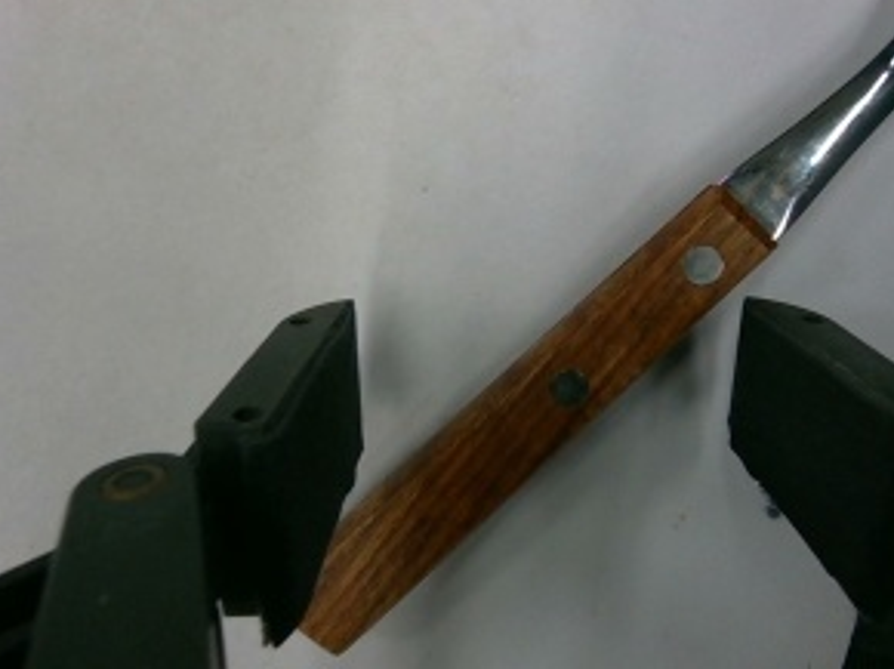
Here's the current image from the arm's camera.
the wooden handle length	9.0 centimeters
the wooden handle - width	1.5 centimeters
camera depth of the wooden handle	10.8 centimeters
